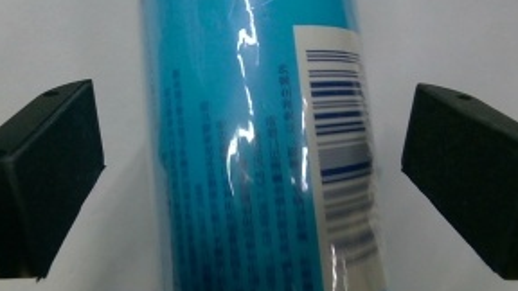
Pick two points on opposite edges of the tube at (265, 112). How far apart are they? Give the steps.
Physical size ≈ 5.0 cm
Edge pixels: (151, 121), (366, 105)
Apparent size = √((366 − 151)² + (121 − 105)²) = 216 px
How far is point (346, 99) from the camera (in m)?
0.09
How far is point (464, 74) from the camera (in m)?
0.14
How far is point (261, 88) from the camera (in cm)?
8.1
